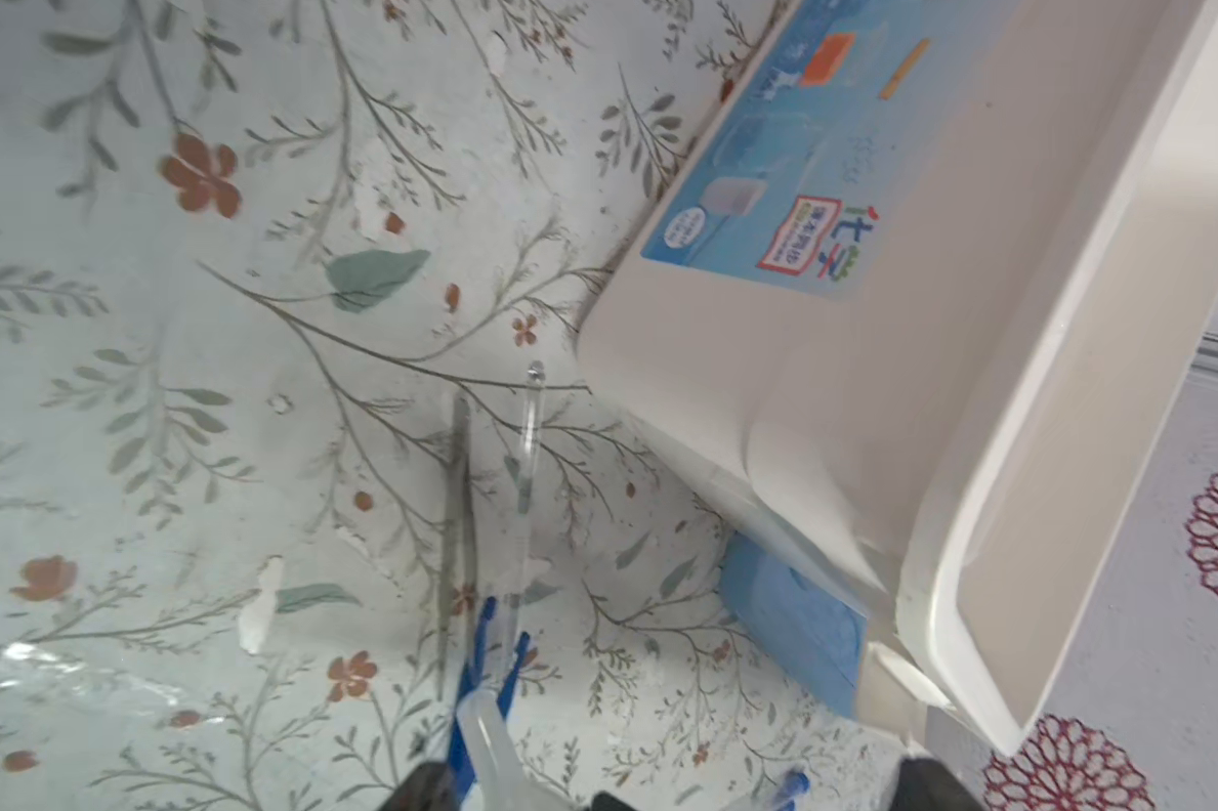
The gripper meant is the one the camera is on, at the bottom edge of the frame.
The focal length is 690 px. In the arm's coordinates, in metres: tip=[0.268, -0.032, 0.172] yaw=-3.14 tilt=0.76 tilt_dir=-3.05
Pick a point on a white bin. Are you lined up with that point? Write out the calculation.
White bin: at (890, 333)
Spot straight below the gripper: (280, 415)
Error right in the picture ~ 0.125 m
Error up in the picture ~ 0.026 m
Picture right, in the arm's axes = (cos(yaw), sin(yaw)) = (cos(-3.14), sin(-3.14)) = (-1.000, -0.002)
Picture up, in the arm's axes = (-sin(yaw), cos(yaw)) = (0.002, -1.000)
Move = error right * picture right + error up * picture up = 0.125 * (-1.000, -0.002) + 0.026 * (0.002, -1.000) = (-0.125, -0.026) m
Target = tip + move = (0.268, -0.032) + (-0.125, -0.026) = (0.143, -0.058) m
Length of the move = sqrt((-0.125)**2 + (-0.026)**2) = 0.128 m
Lined up (within 0.02 m)? 0.128 >= 0.02, so no
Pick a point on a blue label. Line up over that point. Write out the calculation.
Blue label: at (781, 205)
Spot straight below the gripper: (280, 415)
Error right in the picture ~ 0.151 m
Error up in the picture ~ 0.050 m
Picture right, in the arm's axes = (cos(yaw), sin(yaw)) = (cos(-3.14), sin(-3.14)) = (-1.000, -0.002)
Picture up, in the arm's axes = (-sin(yaw), cos(yaw)) = (0.002, -1.000)
Move = error right * picture right + error up * picture up = 0.151 * (-1.000, -0.002) + 0.050 * (0.002, -1.000) = (-0.151, -0.050) m
Target = tip + move = (0.268, -0.032) + (-0.151, -0.050) = (0.117, -0.082) m
Length of the move = sqrt((-0.151)**2 + (-0.050)**2) = 0.159 m
Lined up already (within 0.02 m)? 0.159 >= 0.02, so no
